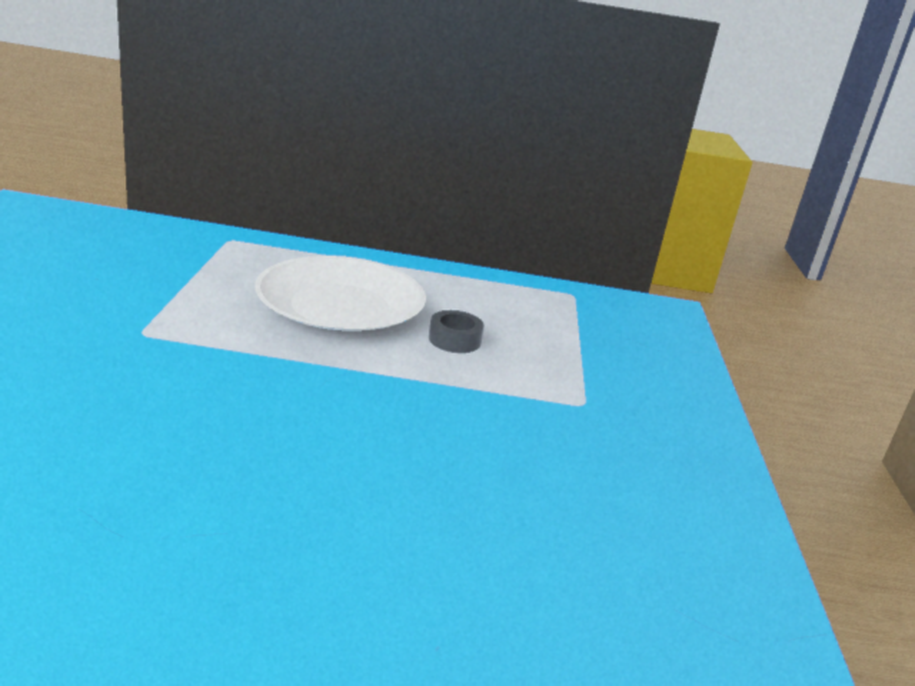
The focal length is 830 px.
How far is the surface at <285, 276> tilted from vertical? 60°.
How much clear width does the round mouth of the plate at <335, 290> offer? 5.8 inches.
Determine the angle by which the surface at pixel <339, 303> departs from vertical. 90°.
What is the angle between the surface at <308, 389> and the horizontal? 0°.
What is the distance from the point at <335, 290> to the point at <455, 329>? 5.1 inches.
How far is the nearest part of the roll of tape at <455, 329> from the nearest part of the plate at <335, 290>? 0.5 inches.
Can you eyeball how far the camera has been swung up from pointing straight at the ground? 62°.
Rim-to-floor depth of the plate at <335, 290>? 0.6 inches.
